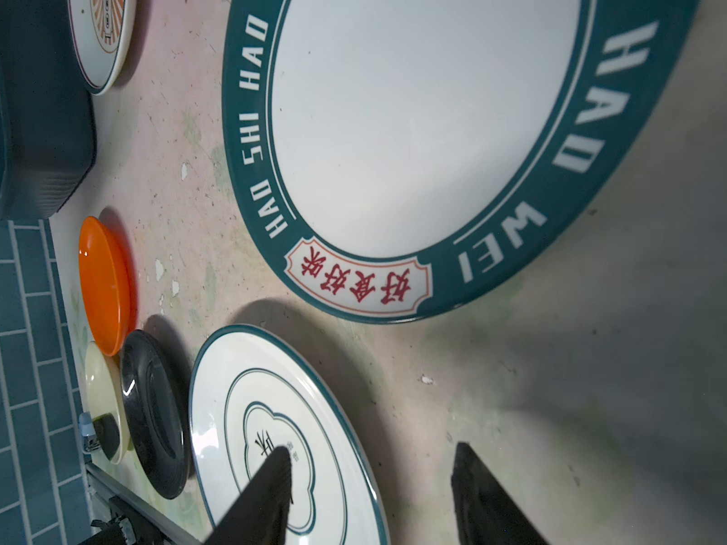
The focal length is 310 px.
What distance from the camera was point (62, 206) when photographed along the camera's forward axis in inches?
20.23

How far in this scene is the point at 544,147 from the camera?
0.09 m

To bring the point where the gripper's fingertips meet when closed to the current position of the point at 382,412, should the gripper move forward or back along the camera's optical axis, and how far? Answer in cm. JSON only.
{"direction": "forward", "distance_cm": 5.0}

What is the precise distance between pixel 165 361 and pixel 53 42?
346mm

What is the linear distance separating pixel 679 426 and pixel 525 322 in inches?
1.77

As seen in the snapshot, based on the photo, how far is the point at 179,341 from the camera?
10.91 inches

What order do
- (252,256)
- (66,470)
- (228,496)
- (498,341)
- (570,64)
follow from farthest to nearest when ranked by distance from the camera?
(66,470)
(228,496)
(252,256)
(498,341)
(570,64)

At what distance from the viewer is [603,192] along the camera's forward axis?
3.49 inches

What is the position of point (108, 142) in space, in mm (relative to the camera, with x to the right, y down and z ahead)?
(-282, -134, 347)

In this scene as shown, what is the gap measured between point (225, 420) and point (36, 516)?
66.7 centimetres

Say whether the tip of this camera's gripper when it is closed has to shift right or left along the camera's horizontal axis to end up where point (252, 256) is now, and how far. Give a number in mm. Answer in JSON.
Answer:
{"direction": "left", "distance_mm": 71}

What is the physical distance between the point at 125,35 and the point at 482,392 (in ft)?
1.15

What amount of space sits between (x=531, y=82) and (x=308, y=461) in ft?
0.62

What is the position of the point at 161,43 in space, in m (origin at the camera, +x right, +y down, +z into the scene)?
(-0.158, -0.167, 0.249)

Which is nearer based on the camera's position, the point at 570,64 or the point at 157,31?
the point at 570,64

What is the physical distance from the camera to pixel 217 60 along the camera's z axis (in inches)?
8.03

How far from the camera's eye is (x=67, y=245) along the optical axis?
20.53 inches

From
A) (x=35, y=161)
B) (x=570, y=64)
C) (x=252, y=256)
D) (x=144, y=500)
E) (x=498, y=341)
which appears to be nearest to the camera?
(x=570, y=64)

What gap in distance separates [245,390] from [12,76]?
1.226ft

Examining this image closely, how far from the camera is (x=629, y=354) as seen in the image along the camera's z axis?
3.42 inches

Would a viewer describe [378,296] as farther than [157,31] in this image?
No

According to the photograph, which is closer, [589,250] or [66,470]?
[589,250]

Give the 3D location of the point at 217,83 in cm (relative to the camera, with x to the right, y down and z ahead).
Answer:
(-9.5, -11.5, 20.6)

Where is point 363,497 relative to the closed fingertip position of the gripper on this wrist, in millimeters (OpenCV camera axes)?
(0, 41, 42)

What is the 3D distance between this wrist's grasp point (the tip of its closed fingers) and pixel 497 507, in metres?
0.04

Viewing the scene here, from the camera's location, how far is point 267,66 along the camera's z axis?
16.0cm

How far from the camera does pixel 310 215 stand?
15.2 cm
